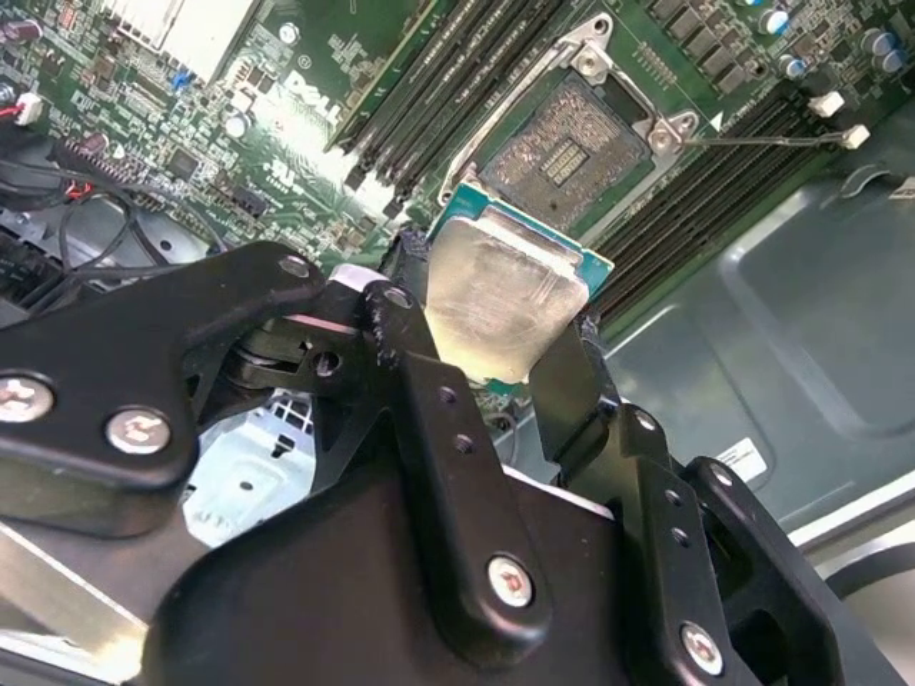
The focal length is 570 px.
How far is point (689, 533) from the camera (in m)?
0.09
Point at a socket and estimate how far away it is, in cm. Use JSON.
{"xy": [565, 143], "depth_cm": 24.6}
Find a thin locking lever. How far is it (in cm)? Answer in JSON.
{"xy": [772, 139], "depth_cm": 24.1}
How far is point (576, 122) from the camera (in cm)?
24.0
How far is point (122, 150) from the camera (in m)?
0.25
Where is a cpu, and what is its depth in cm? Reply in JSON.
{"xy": [501, 293], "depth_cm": 14.4}
